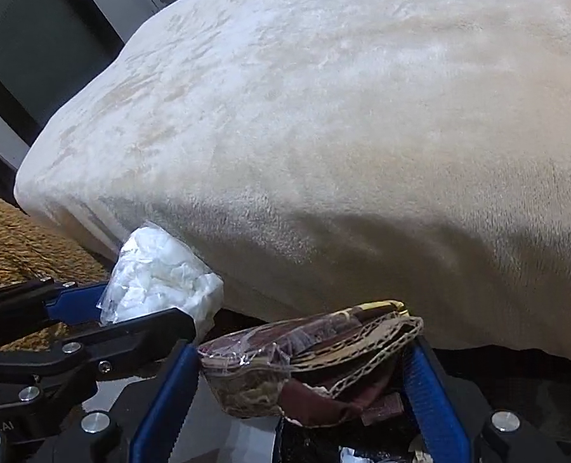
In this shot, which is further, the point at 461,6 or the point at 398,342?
the point at 461,6

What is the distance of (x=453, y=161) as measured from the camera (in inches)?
6.70

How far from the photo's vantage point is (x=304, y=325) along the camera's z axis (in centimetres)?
10.2

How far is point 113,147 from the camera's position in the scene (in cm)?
30.9

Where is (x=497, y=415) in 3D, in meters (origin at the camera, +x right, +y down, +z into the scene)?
(0.047, 0.041, 0.070)

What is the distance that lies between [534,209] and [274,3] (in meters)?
0.33

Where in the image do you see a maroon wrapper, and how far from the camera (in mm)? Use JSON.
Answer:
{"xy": [302, 368], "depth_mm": 90}

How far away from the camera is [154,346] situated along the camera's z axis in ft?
0.44

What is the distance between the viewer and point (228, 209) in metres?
0.23

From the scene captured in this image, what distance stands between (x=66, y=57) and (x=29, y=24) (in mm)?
249

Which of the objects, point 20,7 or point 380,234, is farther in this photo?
point 20,7

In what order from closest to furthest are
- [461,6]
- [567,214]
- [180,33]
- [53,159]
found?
[567,214], [461,6], [53,159], [180,33]

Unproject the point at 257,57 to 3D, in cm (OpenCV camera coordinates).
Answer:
(-2.3, -13.7, 28.5)

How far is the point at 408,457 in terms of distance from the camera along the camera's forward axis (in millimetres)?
442

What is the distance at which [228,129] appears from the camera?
24.7 centimetres

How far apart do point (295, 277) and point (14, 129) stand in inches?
59.13

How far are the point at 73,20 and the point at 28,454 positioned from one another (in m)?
1.88

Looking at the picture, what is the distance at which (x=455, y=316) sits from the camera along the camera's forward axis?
0.712 ft
